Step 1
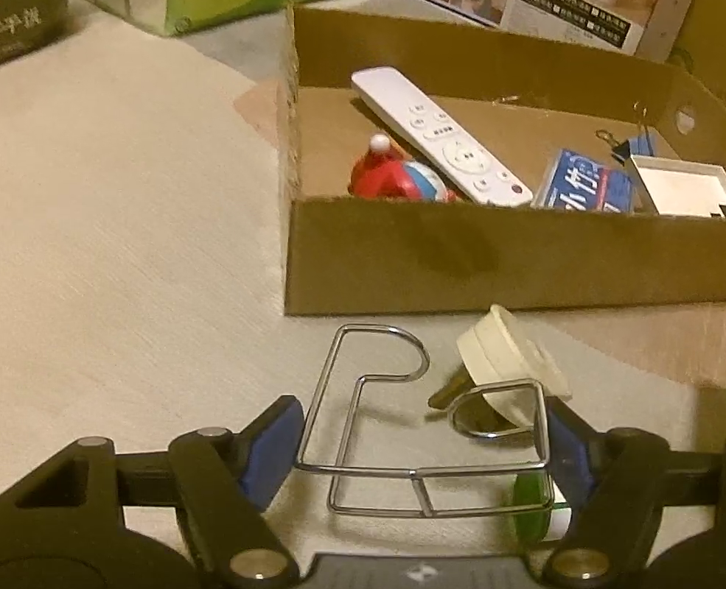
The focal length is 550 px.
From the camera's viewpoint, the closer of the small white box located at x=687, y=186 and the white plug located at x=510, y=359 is the white plug.
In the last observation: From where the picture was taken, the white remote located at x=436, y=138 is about 319 mm away.
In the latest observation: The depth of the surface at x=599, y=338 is 252 mm.
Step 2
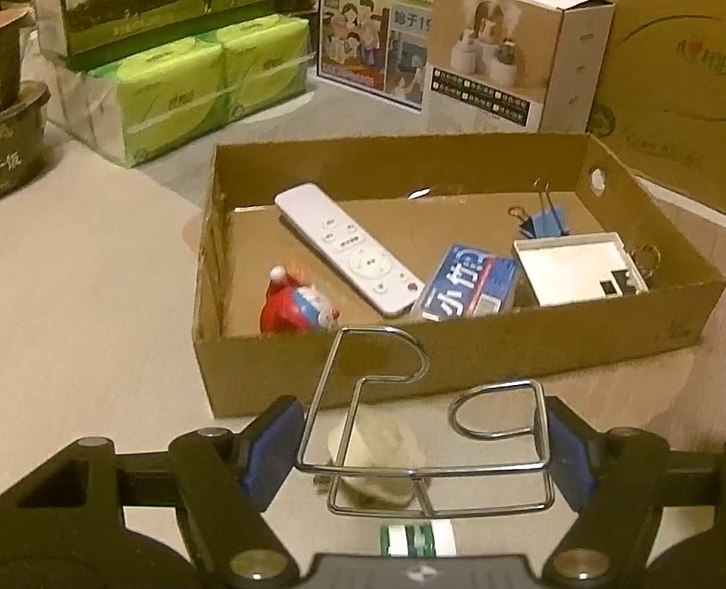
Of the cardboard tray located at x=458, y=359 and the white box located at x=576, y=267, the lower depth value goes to the cardboard tray.
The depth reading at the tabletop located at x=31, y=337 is 337 mm.
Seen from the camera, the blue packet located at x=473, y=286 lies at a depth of 343 mm.
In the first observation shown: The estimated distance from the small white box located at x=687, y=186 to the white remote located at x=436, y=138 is 165 mm.
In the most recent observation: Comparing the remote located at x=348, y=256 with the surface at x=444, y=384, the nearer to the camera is the surface at x=444, y=384.
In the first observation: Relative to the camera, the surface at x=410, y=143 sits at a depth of 337 mm.
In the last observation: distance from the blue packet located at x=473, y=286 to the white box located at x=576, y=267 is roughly 81 mm
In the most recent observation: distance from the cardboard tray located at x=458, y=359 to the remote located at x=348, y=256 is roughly 127 mm
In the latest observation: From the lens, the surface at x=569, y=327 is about 298 mm away.
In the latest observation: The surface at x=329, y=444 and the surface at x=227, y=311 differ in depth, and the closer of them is the surface at x=329, y=444.
